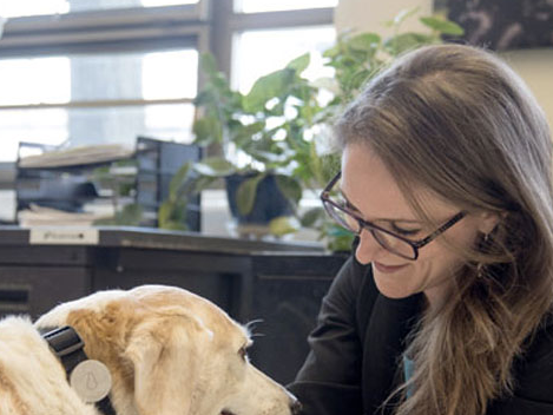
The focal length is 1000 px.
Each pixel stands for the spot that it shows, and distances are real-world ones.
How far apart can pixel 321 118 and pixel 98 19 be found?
157cm

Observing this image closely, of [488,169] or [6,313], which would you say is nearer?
[488,169]

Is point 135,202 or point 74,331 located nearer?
point 74,331

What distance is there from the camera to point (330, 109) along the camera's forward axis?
2606 millimetres

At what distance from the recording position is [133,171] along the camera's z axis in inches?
108

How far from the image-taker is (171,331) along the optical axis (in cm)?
127

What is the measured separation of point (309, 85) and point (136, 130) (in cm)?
133

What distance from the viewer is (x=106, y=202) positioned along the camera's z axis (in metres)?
2.90

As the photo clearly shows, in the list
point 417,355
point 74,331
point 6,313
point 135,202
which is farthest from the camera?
point 135,202

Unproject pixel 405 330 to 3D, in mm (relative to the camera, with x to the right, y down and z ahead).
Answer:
(205, 197, 1607)

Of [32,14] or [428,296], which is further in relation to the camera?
[32,14]

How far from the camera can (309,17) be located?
11.8ft

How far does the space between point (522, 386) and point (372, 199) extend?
32cm

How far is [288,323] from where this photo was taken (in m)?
2.30

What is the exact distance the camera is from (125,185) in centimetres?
277

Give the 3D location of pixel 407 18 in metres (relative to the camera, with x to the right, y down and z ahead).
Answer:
(0.38, -0.55, 2.95)

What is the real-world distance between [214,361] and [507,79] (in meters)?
0.56

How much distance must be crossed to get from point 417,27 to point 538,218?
174 cm

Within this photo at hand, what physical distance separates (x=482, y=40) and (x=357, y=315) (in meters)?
1.48

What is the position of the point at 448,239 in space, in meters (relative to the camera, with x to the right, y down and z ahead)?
(0.24, 0.04, 1.39)

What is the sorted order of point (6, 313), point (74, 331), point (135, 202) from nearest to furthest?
point (74, 331) → point (6, 313) → point (135, 202)

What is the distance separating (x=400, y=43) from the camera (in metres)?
2.62

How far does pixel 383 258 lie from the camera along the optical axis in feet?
4.62
